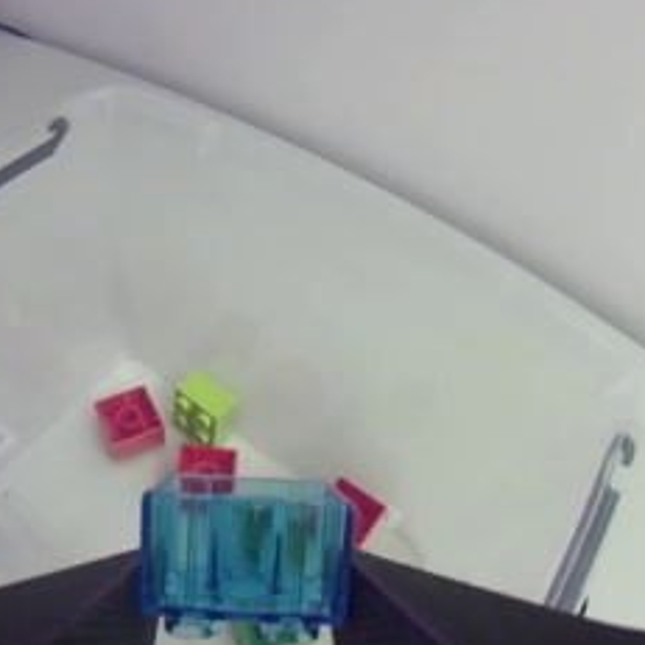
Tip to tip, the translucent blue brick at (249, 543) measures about 31 millimeters.
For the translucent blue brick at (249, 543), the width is 22 millimeters.
